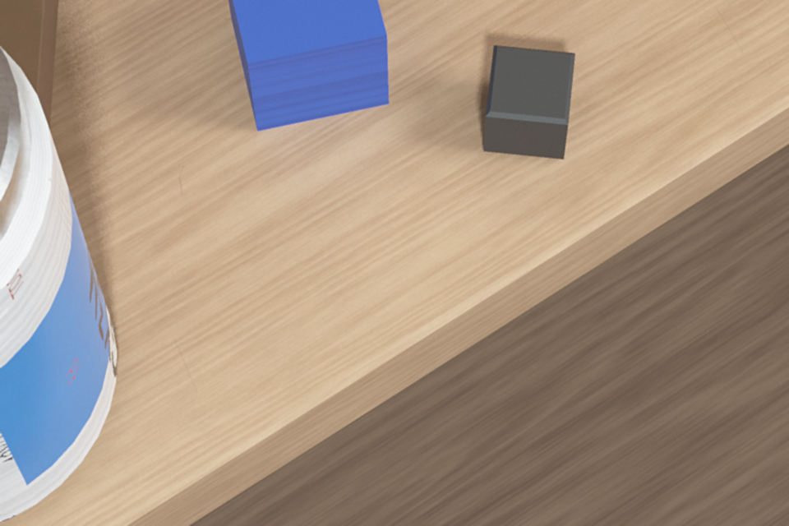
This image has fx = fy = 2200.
distance from camera to the surface at x=29, y=346, in meters? Answer: 0.467 metres
distance from camera to the block @ x=528, y=102, in meters? Answer: 0.559 metres
distance from camera to the surface at x=366, y=79, in meters? Answer: 0.569 metres
